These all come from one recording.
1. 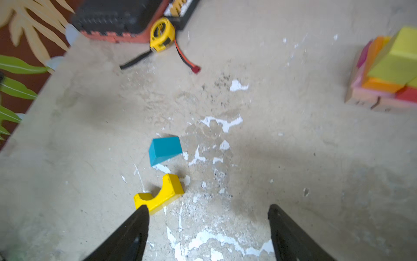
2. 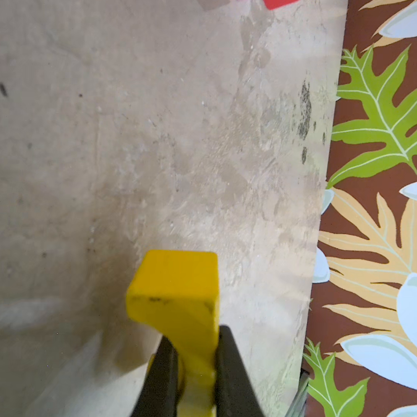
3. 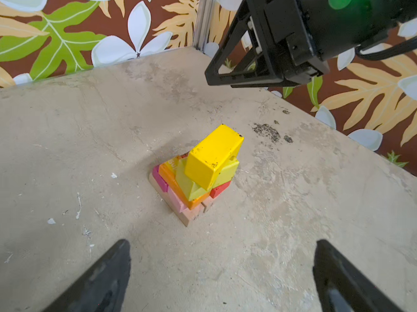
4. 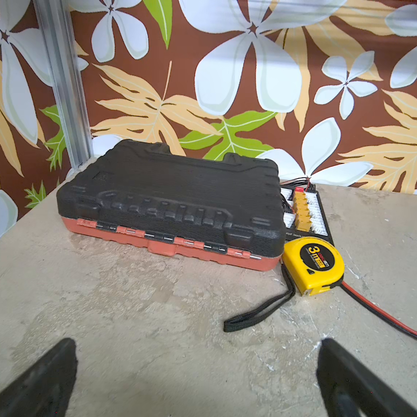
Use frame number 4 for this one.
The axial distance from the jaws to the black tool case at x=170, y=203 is 188 mm.
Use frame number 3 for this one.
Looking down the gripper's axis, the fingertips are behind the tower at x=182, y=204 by 112 mm.
